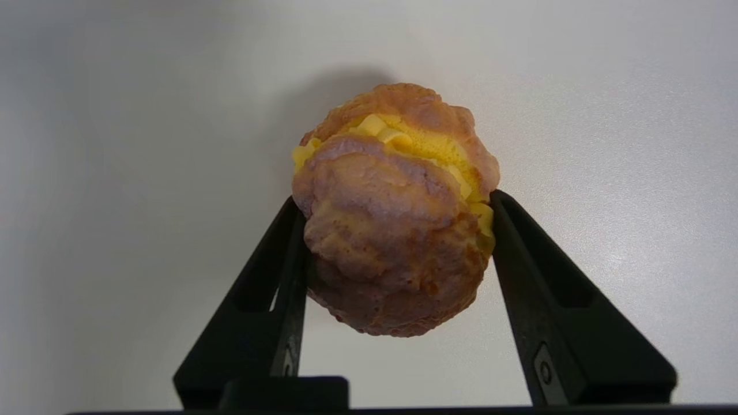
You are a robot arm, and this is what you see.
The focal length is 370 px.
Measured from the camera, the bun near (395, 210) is 3 inches away.
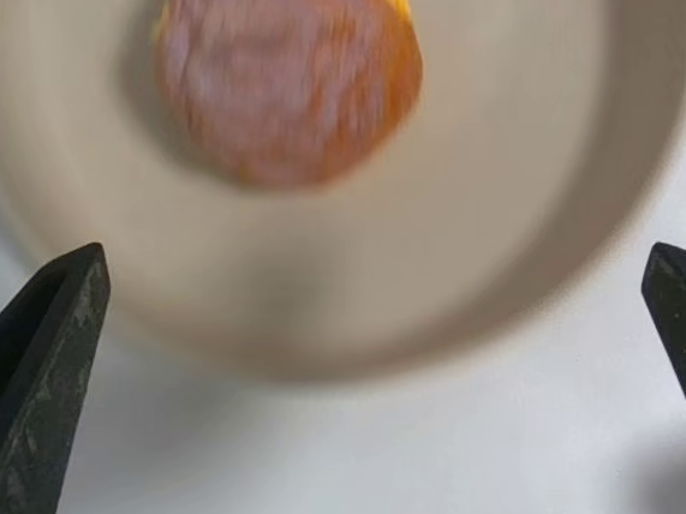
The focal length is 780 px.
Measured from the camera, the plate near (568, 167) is 10 inches away.
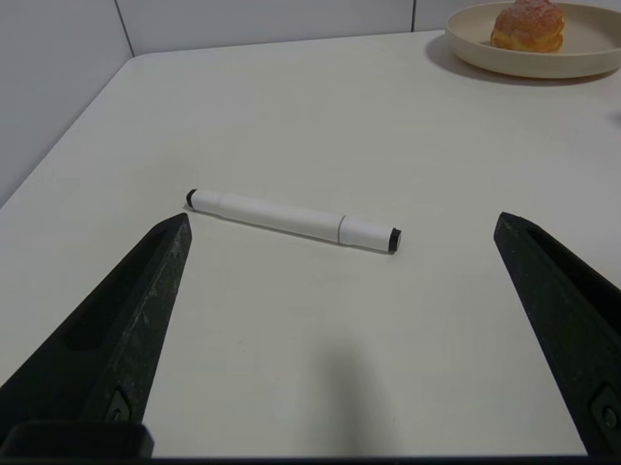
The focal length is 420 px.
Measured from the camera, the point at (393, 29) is 23 inches away.
